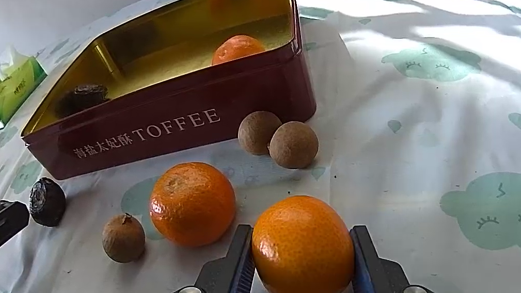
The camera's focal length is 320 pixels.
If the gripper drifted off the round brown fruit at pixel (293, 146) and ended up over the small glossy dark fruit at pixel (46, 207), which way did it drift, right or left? left
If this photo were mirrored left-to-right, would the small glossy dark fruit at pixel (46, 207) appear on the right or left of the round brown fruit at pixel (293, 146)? right
